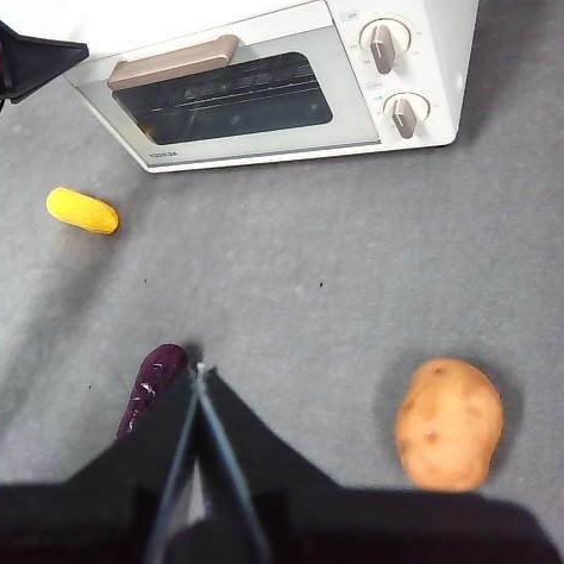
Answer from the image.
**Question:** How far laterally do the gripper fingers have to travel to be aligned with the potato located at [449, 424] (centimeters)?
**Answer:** I'd say 16.0cm to the right.

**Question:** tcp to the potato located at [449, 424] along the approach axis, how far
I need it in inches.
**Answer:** Approximately 6.9in.

